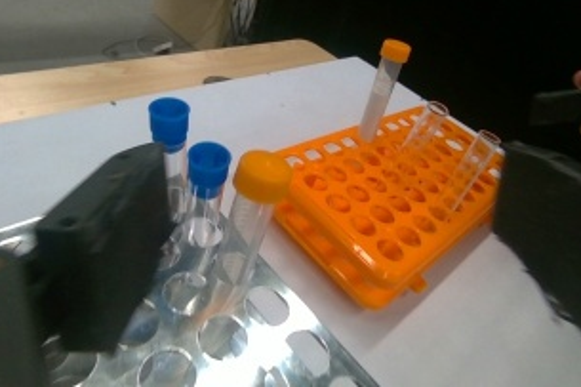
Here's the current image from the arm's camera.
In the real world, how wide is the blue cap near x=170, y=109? around 1.4 cm
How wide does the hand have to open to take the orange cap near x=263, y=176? around 1.9 cm
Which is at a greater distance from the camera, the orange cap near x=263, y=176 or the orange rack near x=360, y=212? the orange rack
